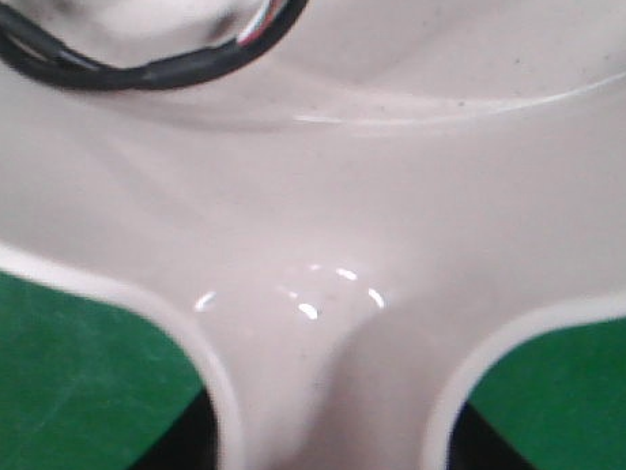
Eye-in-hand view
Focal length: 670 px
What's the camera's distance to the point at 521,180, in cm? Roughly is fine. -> 13
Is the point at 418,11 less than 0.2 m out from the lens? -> Yes.
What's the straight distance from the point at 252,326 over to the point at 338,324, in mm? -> 15
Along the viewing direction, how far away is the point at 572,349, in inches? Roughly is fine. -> 7
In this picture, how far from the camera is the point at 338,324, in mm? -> 116
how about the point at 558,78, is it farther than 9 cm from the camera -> Yes.
